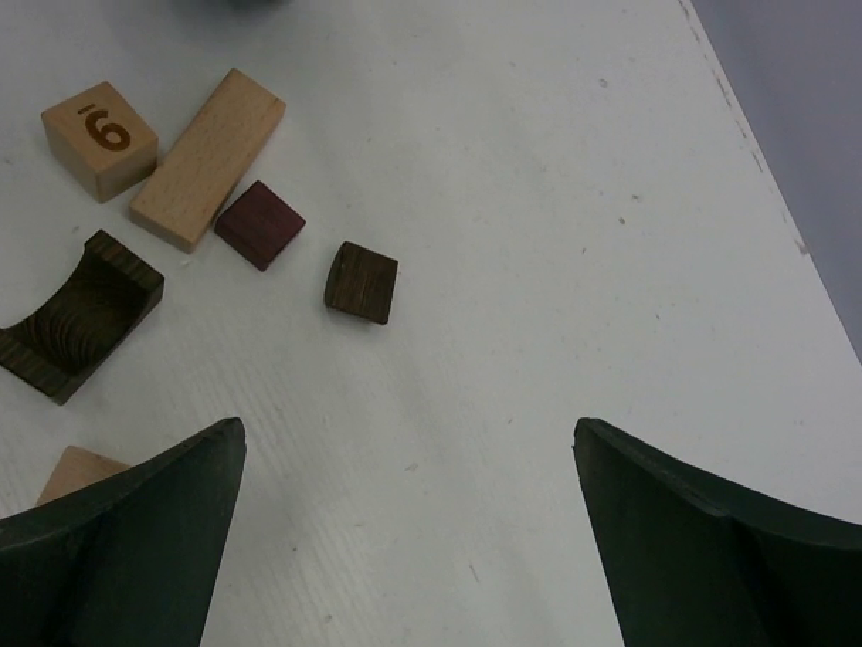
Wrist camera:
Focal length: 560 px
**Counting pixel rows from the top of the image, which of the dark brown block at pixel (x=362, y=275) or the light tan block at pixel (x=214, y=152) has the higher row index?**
The dark brown block.

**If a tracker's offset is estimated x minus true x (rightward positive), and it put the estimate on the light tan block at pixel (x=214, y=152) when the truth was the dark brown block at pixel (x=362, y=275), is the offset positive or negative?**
Negative.

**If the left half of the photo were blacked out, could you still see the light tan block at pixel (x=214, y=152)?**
No.

